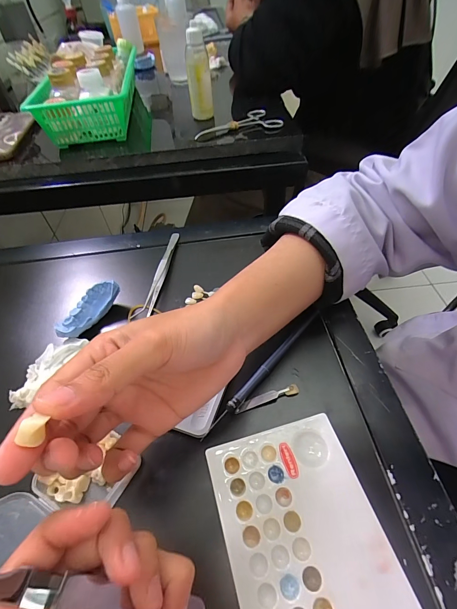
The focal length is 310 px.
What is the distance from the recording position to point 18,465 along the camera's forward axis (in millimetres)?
113

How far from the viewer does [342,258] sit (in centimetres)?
26.0

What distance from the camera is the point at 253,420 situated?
24.8 cm

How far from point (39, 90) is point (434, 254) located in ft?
1.949

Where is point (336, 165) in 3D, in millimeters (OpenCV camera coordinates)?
(244, -314, 699)

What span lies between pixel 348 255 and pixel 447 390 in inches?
8.67

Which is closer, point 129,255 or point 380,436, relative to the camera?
point 380,436

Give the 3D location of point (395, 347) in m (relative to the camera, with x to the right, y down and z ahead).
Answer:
(0.237, 0.061, 0.438)

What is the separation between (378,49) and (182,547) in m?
0.720

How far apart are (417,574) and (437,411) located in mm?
202

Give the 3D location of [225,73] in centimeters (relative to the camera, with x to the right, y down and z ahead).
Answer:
(-0.6, -50.7, 67.8)

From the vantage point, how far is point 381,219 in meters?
0.287

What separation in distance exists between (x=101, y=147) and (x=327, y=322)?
383mm

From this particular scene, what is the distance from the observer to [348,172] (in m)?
0.324

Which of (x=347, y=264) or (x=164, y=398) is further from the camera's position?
(x=347, y=264)

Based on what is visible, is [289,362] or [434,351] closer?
[289,362]

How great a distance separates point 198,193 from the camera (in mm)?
420

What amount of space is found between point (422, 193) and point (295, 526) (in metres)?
0.266

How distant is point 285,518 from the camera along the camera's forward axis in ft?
0.634

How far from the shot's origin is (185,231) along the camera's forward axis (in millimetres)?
397

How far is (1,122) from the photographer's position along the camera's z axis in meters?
0.470

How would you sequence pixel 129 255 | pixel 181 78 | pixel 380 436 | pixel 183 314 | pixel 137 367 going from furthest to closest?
pixel 181 78
pixel 129 255
pixel 380 436
pixel 183 314
pixel 137 367

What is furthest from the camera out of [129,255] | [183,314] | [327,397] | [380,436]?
[129,255]
